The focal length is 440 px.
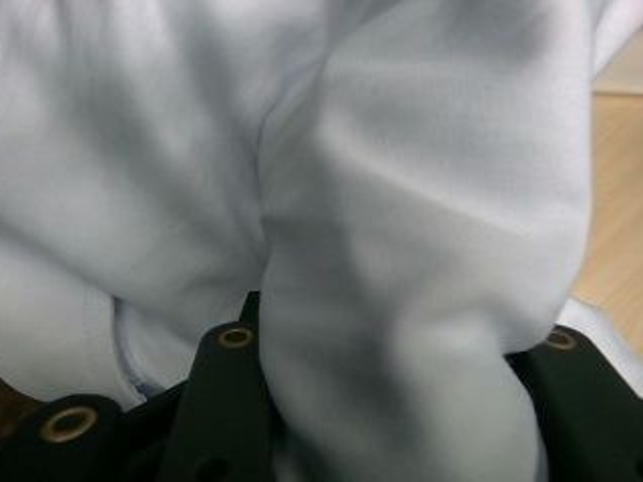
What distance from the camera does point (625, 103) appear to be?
0.36 metres

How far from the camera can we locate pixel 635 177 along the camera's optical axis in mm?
346

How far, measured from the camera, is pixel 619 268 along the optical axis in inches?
12.67

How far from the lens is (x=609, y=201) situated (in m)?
0.34

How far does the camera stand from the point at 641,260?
0.33 m

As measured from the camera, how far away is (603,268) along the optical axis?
1.048 ft

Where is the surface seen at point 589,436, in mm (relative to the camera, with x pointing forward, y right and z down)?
(54, 34, 25)

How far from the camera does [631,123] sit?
14.16 inches

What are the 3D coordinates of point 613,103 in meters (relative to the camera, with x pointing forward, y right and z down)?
(0.362, 0.249, -0.117)

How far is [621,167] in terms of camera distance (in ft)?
1.14

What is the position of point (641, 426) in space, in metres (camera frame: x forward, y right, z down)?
(0.056, 0.042, 0.024)

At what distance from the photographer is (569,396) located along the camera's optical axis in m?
0.06
